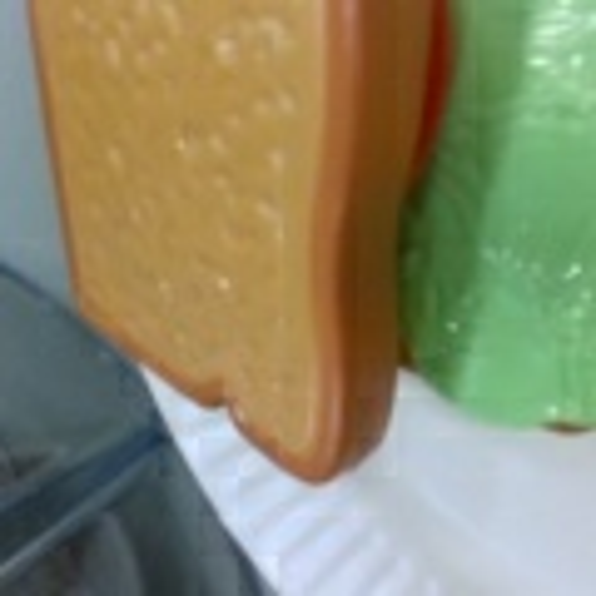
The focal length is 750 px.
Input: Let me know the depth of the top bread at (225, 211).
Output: Approx. 11.0cm.
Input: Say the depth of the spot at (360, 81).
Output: Approx. 8.9cm.
